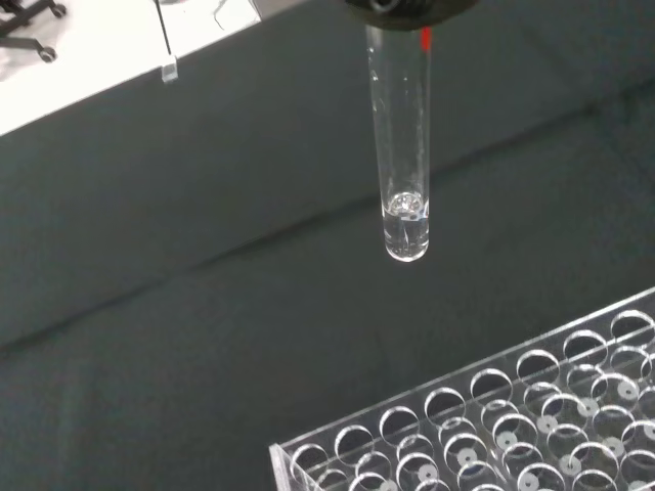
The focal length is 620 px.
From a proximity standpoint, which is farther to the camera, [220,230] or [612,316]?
[220,230]

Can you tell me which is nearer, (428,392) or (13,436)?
(428,392)

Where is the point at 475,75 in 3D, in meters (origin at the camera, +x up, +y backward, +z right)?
(0.151, -0.553, 0.127)

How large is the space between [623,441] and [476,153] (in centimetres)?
25.1

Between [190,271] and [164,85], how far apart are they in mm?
297

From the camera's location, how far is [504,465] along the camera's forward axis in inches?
12.53

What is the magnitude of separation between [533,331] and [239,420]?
0.646 feet

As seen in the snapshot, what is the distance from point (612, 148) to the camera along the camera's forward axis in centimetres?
45.3

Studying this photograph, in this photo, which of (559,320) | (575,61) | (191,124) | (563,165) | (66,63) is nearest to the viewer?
(559,320)

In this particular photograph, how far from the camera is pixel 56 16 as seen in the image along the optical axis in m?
2.759

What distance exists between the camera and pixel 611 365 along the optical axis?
0.330 meters

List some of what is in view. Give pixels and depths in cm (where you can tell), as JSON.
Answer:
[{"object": "test tube", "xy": [401, 143]}, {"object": "rack", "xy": [491, 419], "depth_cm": 33.2}]

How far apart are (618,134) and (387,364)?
0.241 m

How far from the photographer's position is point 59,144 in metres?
0.710

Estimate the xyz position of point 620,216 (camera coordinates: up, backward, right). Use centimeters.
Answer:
(2.0, -41.6, 19.1)

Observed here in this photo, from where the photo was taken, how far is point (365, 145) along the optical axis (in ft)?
1.780

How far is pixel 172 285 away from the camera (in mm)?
514

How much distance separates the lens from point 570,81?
0.509 meters
